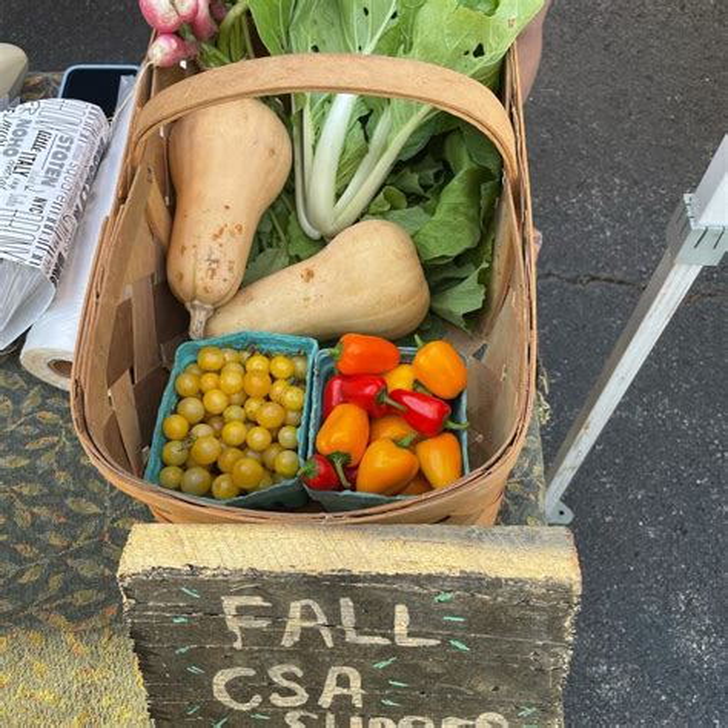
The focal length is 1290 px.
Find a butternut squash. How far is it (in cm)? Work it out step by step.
Location: (220, 197)
Opposite edges: (189, 332), (244, 99)
Apparent size = √((244 − 189)² + (332 − 99)²) = 239 px
True size ≈ 19.4 cm
Depth = focal length × true size ÷ apparent size = 1290 × 19.4 ÷ 239 = 104.7 cm
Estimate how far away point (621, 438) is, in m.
1.482
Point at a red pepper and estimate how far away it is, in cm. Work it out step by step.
Location: (426, 412)
Opposite edges: (390, 392), (461, 429)
Apparent size = √((461 − 390)² + (429 − 392)²) = 80 px
True size ≈ 5.8 cm
Depth = focal length × true size ÷ apparent size = 1290 × 5.8 ÷ 80 = 93.5 cm
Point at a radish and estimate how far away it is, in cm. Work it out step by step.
Location: (171, 51)
Opposite edges: (149, 52), (195, 48)
Apparent size = √((195 − 149)² + (52 − 48)²) = 46 px
True size ≈ 3.7 cm
Depth = focal length × true size ÷ apparent size = 1290 × 3.7 ÷ 46 = 103.8 cm
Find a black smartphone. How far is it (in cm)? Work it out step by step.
Location: (95, 85)
Opposite edges: (60, 86), (135, 74)
Apparent size = √((135 − 60)² + (86 − 74)²) = 76 px
True size ≈ 7.4 cm
Depth = focal length × true size ÷ apparent size = 1290 × 7.4 ÷ 76 = 125.6 cm
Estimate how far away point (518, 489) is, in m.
1.034
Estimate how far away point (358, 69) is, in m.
0.866
